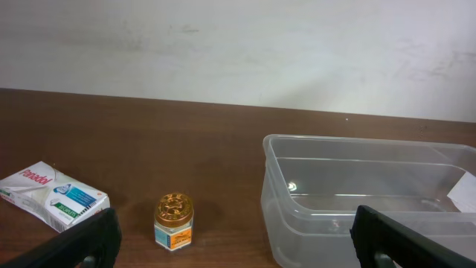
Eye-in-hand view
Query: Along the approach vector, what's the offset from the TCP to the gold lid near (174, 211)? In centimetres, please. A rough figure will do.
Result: approximately 11 centimetres
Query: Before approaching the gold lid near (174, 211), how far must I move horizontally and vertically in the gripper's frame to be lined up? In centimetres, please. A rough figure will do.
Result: left by 7 centimetres and down by 11 centimetres
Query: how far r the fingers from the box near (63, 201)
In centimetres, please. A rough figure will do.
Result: approximately 25 centimetres
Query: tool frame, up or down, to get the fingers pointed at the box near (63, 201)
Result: down
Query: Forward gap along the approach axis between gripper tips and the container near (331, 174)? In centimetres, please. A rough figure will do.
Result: approximately 22 centimetres
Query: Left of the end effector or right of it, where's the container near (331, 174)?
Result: right
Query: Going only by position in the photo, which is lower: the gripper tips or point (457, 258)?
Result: point (457, 258)
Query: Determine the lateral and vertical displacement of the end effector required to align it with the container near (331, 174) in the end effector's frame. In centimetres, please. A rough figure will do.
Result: right by 13 centimetres and down by 13 centimetres
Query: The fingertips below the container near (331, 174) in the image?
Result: yes
